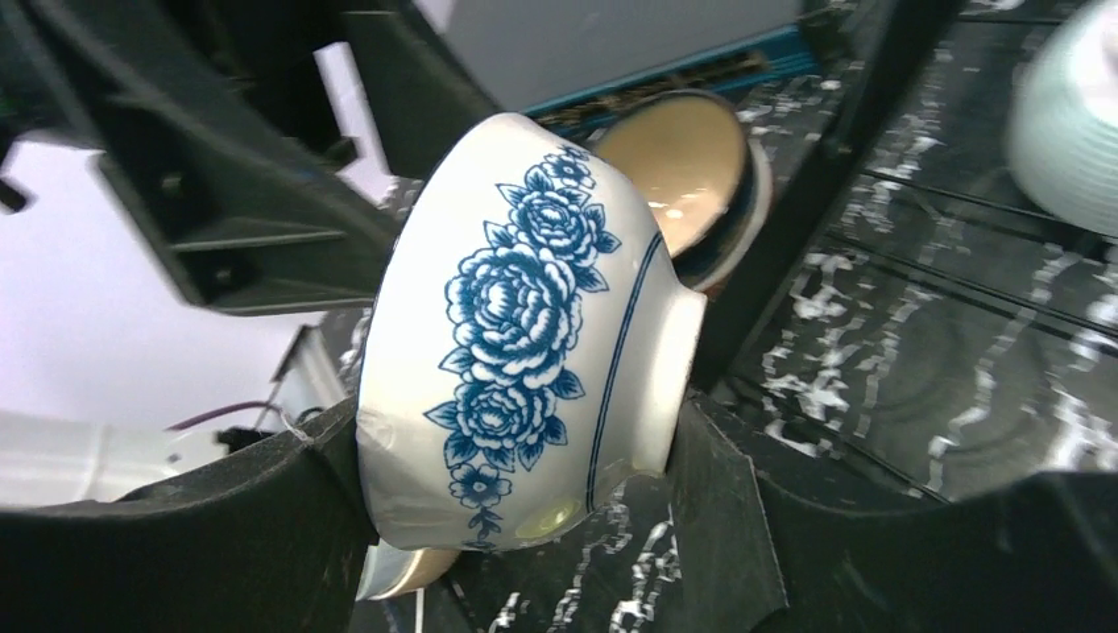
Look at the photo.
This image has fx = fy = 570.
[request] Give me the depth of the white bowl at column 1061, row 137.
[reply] Roughly 21.6 cm.
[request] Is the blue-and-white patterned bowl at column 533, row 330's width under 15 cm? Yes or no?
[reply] Yes.
